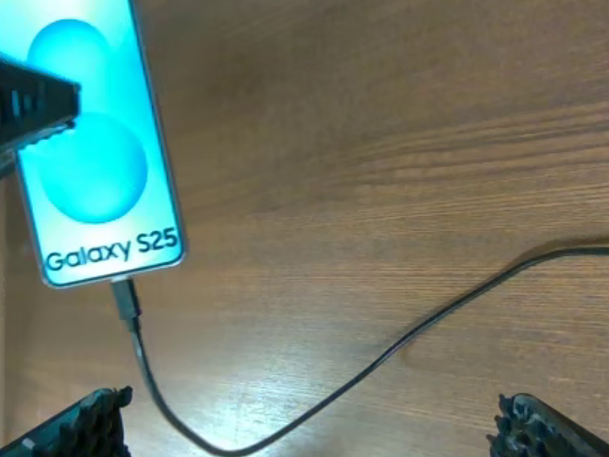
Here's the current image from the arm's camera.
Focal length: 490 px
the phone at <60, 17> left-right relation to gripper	left
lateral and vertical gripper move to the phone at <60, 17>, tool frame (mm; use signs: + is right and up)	(-113, 73)
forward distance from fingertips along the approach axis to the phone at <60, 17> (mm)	169
